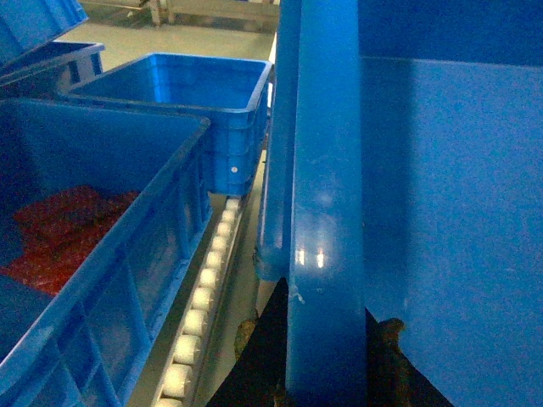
Guess how far the spot at (196, 300) is from the lens. Its depth is about 437 mm.
Tell me if the blue box seen at (114, 232) is nearer to the camera than 200 mm. Nope
The spot at (394, 130): more than 300 mm from the lens or not? Nope
Find the real distance, not the image one, between the spot at (463, 378) and the blue box seen at (114, 232). Approximately 263 mm.
Need depth of the spot at (249, 375) from the camera. Its depth is about 62 mm.
